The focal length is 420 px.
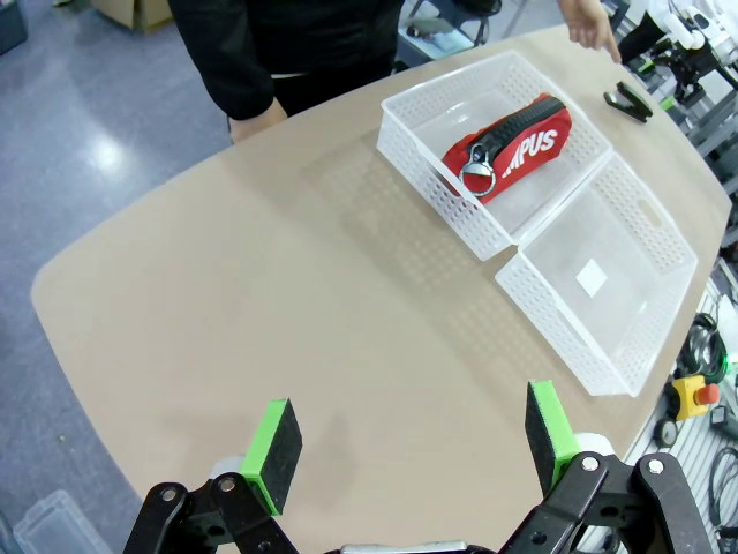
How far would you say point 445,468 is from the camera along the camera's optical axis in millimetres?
384

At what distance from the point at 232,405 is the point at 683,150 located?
1014 millimetres

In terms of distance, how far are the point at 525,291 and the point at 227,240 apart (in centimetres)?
32.3

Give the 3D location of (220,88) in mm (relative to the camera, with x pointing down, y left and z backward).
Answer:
(-239, 184, -454)

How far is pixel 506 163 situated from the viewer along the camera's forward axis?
18.11 inches

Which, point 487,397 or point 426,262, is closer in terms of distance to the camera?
point 487,397

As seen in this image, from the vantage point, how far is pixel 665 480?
71mm

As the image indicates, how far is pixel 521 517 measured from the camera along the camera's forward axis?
38.3cm

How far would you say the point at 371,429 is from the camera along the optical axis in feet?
1.26

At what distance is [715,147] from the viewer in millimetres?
1626

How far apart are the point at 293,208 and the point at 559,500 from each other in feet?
1.35

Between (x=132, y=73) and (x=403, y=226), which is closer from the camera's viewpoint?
(x=403, y=226)

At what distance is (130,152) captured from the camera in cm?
140.4

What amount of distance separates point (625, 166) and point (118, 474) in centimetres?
144.0

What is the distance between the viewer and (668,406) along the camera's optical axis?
2.080ft

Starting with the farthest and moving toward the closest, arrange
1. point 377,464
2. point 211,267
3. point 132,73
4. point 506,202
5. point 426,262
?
point 132,73
point 506,202
point 426,262
point 211,267
point 377,464

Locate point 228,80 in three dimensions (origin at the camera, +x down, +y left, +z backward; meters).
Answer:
(-0.244, 0.171, -0.444)

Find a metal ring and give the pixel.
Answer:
(475, 176)
